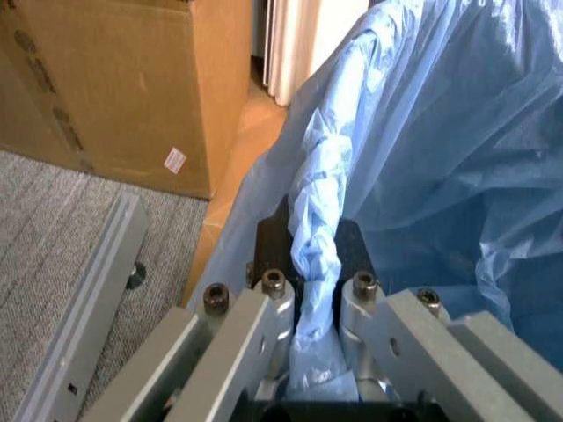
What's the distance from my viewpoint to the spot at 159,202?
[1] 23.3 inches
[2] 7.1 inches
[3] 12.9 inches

1

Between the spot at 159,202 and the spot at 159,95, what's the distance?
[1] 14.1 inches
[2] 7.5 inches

2

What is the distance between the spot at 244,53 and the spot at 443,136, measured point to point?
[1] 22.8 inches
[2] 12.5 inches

1

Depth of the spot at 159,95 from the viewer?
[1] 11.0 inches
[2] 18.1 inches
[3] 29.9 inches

2

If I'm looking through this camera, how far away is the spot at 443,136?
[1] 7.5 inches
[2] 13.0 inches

1

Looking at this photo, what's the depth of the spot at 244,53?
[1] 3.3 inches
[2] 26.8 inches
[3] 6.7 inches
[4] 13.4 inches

2

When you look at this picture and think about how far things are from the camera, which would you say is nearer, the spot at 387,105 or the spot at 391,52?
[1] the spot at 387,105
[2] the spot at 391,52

2

